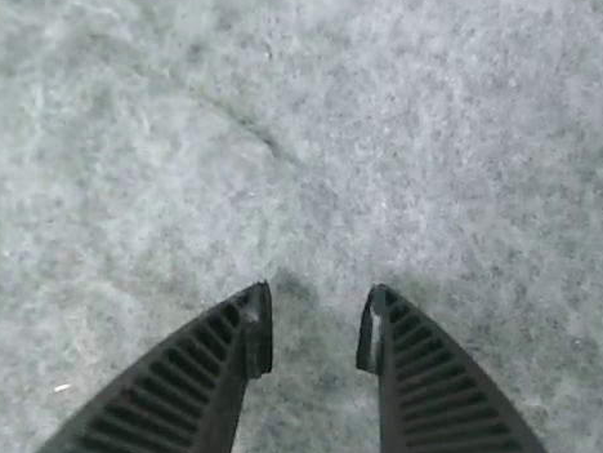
Compare the depth of point 343,400 and point 164,374. Which is farther?
point 343,400
Depth to point 95,238, please. (in centimetres) Just the number.
13.0
Determine the distance from point 344,301 to point 213,57. (in centimetres) Just the number.
6.4
how far away is point 34,445 from the camera in this shot
(in centimetres) Just the number.
12.6
Give the depth of point 213,57 relative to the camera. (in centimetres) Just the number.
13.5
What's the camera depth reading for point 344,301, in centimetres? Just the number.
13.4
